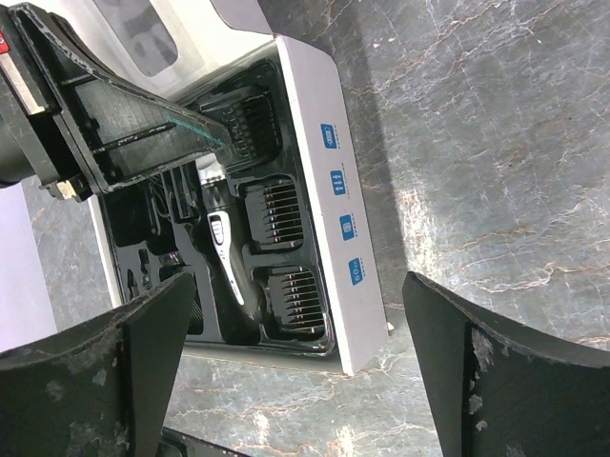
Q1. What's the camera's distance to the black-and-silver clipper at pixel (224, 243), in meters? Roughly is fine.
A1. Somewhere near 0.28 m.

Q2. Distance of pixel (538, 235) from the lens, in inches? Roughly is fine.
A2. I'd say 8 in.

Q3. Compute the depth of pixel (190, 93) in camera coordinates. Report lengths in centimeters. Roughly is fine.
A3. That's 27 cm.

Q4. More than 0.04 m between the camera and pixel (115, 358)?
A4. yes

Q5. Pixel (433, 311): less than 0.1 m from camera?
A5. no

